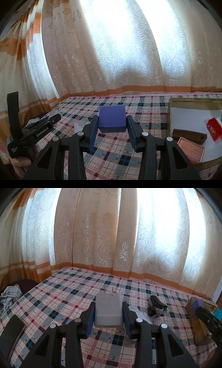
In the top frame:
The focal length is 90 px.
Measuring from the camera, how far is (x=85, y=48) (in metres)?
0.347

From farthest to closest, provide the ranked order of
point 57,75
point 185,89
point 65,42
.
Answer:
point 57,75 → point 65,42 → point 185,89

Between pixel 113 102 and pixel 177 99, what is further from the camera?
pixel 113 102

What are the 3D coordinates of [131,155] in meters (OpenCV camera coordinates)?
(0.041, 0.128, 0.145)

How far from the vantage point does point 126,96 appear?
39.6 centimetres

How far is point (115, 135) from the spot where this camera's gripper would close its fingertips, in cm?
10.7

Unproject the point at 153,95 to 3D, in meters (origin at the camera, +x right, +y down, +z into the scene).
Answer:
(0.177, 0.001, 0.337)

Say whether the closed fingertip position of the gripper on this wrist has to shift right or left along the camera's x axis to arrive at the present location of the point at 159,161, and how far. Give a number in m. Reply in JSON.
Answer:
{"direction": "right", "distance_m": 0.092}

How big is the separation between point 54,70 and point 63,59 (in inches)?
4.61

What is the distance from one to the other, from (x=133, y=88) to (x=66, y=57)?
42.6 centimetres

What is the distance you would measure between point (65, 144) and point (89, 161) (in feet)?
0.439

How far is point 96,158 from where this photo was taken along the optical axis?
152 millimetres

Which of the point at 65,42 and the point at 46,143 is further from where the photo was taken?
the point at 65,42

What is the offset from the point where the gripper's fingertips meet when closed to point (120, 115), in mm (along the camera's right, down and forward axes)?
(10, -9, -15)

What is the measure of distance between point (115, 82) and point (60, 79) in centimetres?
39.9

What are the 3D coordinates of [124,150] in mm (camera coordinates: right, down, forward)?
(28, 124, 161)

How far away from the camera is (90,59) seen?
37.2 cm

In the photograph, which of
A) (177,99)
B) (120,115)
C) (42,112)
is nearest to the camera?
(120,115)

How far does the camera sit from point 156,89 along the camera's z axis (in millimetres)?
347

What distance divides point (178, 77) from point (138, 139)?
34.8 centimetres

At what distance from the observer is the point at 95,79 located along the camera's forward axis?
16.87 inches

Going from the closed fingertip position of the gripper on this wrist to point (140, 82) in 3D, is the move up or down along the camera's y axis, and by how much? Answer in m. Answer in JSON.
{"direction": "up", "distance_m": 0.095}

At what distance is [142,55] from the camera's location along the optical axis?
296 mm

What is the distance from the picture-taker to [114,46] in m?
0.341

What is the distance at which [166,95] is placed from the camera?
1.005ft

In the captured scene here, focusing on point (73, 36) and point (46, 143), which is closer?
point (46, 143)

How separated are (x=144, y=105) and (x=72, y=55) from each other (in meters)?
0.448
